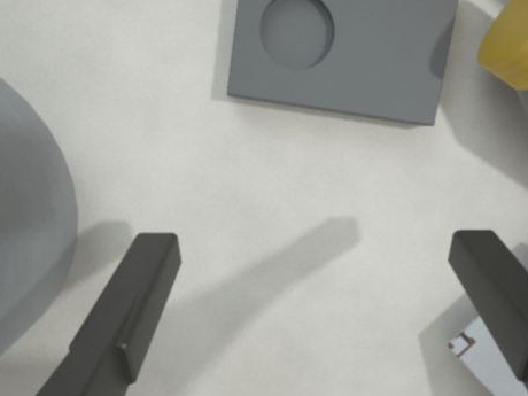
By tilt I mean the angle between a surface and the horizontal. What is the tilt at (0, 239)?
90 deg
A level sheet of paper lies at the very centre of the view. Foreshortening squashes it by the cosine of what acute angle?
11 deg
